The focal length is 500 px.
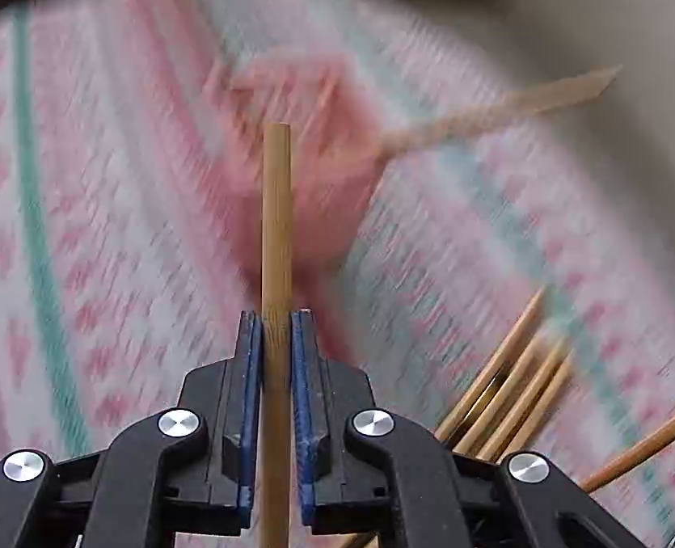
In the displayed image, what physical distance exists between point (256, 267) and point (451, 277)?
0.132 meters

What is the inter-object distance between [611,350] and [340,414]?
12.19 inches

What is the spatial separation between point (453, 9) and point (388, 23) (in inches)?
25.91

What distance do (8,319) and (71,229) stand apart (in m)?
0.074

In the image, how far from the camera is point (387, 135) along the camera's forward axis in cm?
38.0

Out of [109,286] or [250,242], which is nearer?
[250,242]

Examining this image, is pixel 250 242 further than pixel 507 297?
No

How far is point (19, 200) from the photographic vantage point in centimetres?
28.9

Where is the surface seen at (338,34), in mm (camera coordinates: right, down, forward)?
(5, -229, 441)

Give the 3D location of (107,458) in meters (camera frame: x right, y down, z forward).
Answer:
(-0.035, 0.031, 0.070)

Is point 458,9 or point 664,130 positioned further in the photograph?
point 458,9

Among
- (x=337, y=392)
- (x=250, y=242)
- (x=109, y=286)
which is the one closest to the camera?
(x=337, y=392)

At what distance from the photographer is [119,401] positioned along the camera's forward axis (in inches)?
9.70

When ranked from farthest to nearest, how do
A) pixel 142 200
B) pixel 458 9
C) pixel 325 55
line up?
pixel 458 9
pixel 325 55
pixel 142 200

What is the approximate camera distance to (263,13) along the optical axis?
1.406ft

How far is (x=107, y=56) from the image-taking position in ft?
1.197

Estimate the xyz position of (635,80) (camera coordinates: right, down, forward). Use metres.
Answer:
(0.540, -0.315, 0.719)

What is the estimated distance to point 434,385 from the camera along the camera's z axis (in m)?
0.290

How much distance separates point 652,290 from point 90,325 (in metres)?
0.417

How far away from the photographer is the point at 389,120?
0.392 metres

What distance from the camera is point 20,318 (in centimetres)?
25.3

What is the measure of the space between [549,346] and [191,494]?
11.72 inches

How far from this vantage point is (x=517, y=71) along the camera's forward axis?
924 millimetres
